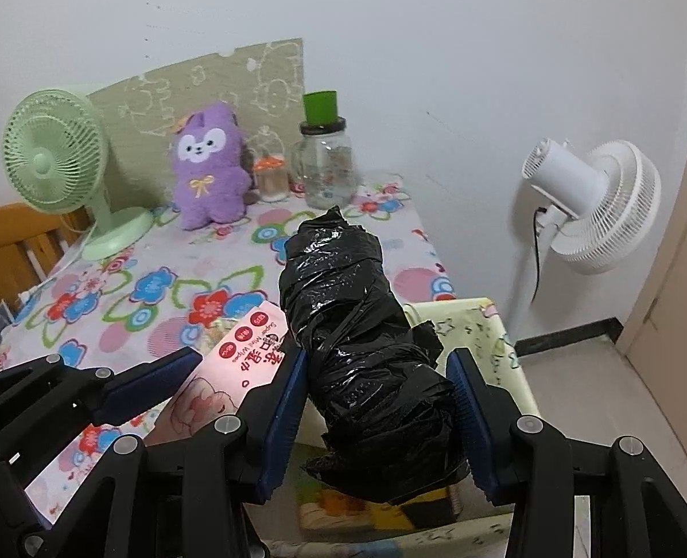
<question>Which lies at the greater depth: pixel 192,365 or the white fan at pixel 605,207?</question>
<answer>the white fan at pixel 605,207</answer>
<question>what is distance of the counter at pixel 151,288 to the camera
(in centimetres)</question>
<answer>44.8 centimetres</answer>
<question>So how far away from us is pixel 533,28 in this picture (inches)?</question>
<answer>19.4 inches</answer>
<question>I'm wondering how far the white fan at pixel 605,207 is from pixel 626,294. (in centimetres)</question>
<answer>73.7 centimetres</answer>
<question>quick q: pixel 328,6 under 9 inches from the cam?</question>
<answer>no</answer>
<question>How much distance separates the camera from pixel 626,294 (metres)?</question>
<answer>0.963 metres</answer>
